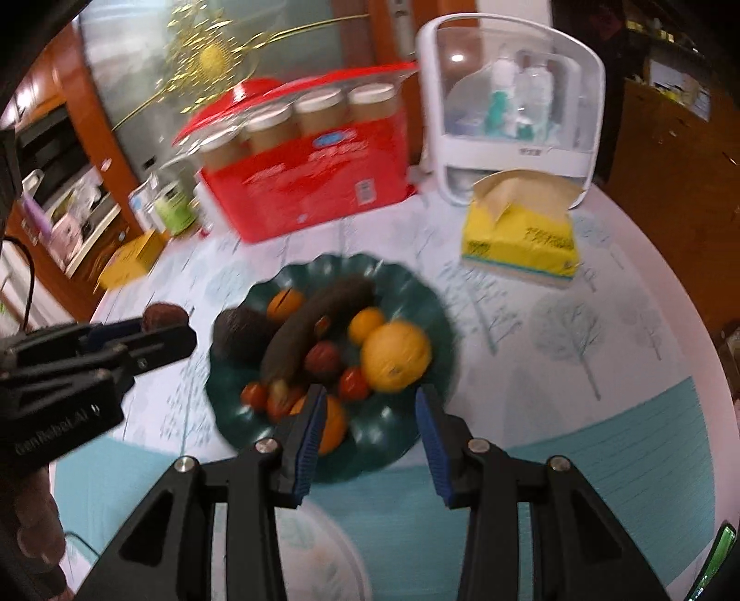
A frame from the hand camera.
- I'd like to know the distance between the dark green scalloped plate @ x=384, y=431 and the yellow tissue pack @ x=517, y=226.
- My estimate is 23.6 cm.
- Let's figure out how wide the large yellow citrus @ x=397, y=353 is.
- Around 5.6 cm, I'd say.
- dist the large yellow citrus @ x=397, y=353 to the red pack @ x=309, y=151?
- Somewhere around 26.9 cm.
